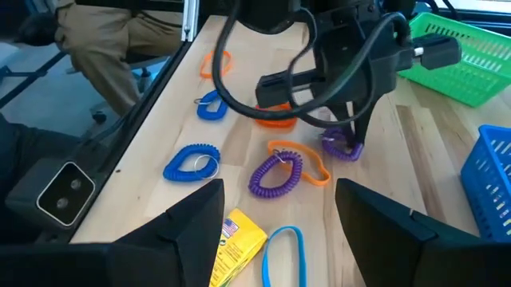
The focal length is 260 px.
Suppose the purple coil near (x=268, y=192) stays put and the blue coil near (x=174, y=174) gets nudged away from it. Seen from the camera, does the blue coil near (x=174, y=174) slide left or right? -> left
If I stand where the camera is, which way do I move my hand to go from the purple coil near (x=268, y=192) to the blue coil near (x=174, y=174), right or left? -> left
